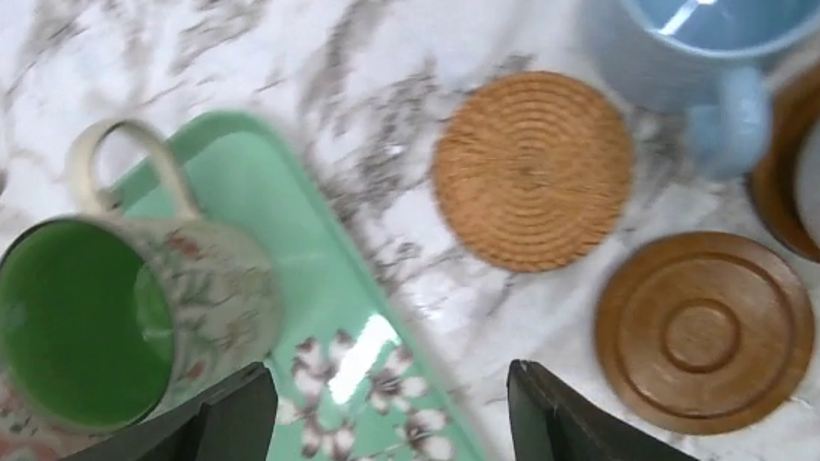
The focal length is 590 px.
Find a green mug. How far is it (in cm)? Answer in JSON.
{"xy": [120, 316], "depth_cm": 35.4}
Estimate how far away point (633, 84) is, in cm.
28.2
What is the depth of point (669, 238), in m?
0.307
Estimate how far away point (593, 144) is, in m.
0.311
